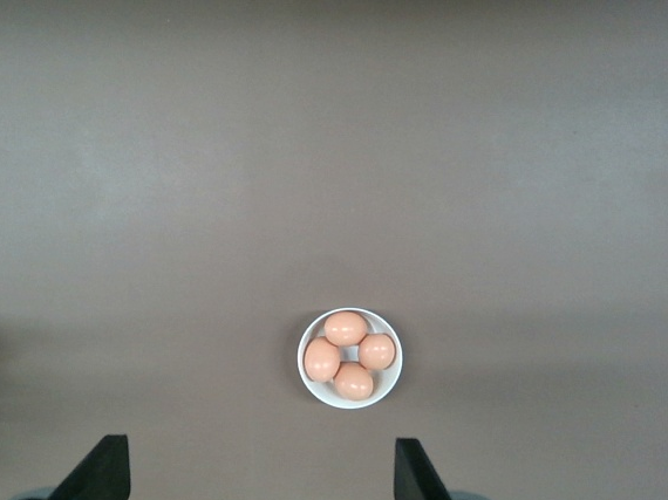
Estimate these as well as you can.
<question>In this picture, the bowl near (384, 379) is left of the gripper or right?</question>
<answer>right</answer>
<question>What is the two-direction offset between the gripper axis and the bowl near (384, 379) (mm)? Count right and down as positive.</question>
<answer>118, 95</answer>
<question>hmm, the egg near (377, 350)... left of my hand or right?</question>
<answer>right</answer>
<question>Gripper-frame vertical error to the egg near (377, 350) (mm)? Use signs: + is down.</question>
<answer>57</answer>
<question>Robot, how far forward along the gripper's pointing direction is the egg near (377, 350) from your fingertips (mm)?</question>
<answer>345</answer>
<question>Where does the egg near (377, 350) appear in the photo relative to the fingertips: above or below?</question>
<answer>above</answer>
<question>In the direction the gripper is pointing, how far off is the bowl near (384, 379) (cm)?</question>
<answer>35.4</answer>
